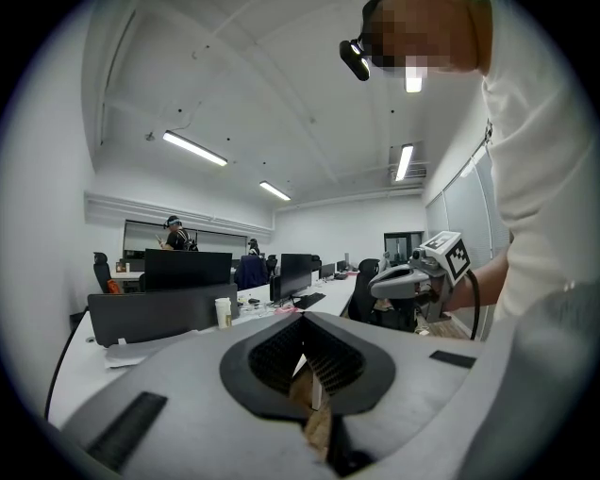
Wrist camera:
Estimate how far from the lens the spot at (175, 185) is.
2.67 m, roughly.

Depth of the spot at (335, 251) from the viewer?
Roughly 4.29 m from the viewpoint.

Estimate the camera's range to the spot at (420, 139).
The spot at (420, 139) sits about 2.22 m away.

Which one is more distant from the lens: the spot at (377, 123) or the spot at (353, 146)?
Farther: the spot at (353, 146)

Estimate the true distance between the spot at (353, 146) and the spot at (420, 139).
About 1.64 m, straight-line.

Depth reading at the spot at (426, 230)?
Depth: 3.02 m.

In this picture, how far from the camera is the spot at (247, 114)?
It's roughly 1.92 m from the lens.

